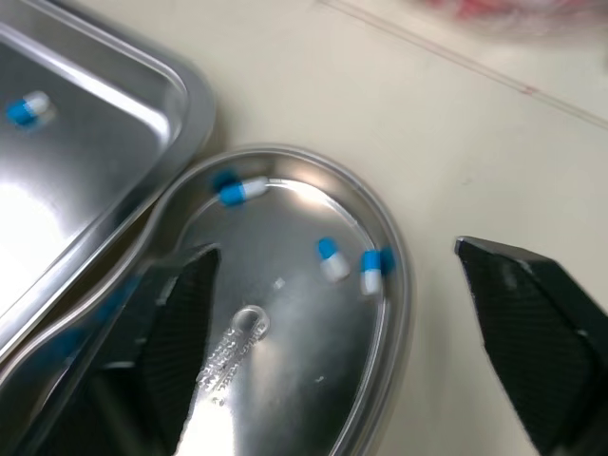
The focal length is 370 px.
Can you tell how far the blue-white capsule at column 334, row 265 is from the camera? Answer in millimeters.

About 162 mm.

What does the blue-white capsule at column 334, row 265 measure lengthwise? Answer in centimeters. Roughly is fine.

I'd put the blue-white capsule at column 334, row 265 at 2 cm.

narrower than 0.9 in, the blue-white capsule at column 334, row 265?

Yes

